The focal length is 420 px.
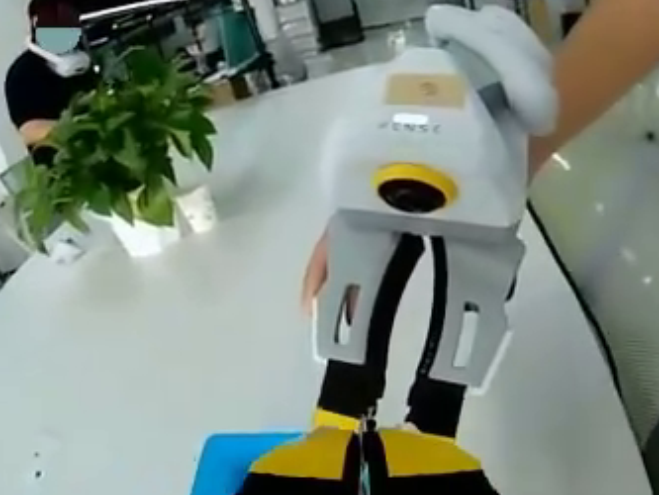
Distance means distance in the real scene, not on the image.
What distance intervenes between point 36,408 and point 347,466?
1.849 ft

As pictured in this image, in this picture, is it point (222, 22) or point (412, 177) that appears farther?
point (222, 22)

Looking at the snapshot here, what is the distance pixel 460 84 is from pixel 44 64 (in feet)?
5.29

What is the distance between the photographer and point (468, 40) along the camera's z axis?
0.13m

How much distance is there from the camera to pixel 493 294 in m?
0.16

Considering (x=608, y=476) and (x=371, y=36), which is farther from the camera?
(x=371, y=36)

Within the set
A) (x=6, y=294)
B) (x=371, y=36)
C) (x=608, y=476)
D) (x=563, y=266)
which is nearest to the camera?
(x=608, y=476)

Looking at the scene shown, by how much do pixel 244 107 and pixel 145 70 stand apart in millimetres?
1020

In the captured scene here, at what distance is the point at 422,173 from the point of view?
0.404 feet

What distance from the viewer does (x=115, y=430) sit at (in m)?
0.39

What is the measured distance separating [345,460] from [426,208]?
3.31 inches

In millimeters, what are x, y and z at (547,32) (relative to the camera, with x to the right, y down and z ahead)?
(2583, -2612, 4080)

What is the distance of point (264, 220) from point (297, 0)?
228.06 inches

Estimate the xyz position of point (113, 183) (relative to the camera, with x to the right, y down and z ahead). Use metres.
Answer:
(-0.325, -0.095, 0.566)

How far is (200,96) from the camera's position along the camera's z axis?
62.9 cm

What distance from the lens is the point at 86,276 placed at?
2.373ft

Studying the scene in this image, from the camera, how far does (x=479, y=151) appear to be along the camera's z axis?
117mm

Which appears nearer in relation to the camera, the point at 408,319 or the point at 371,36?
the point at 408,319

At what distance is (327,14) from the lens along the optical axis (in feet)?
17.64

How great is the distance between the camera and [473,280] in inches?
6.42

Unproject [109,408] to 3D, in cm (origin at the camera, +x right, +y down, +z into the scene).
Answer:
(-25.9, 18.7, 41.5)

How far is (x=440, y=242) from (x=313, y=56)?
19.842ft

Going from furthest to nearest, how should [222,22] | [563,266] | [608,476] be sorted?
[222,22]
[563,266]
[608,476]
